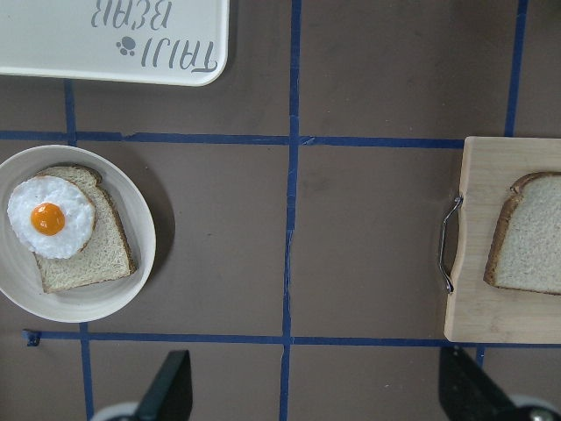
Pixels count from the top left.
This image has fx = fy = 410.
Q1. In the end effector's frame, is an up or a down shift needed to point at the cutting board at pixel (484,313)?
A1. down

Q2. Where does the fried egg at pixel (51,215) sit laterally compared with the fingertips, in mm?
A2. 258 to the left

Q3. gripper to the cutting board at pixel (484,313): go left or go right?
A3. right

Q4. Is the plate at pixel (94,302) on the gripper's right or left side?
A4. left

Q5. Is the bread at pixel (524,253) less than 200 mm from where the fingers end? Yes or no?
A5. no

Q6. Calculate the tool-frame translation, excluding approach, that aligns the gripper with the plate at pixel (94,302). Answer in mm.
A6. 229 to the left, then 81 down

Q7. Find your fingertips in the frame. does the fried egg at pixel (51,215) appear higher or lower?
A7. higher

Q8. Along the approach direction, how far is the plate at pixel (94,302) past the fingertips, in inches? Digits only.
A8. 11.8

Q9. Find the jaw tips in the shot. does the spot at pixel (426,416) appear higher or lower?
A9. lower

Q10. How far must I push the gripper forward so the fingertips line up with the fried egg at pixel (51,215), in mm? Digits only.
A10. 274

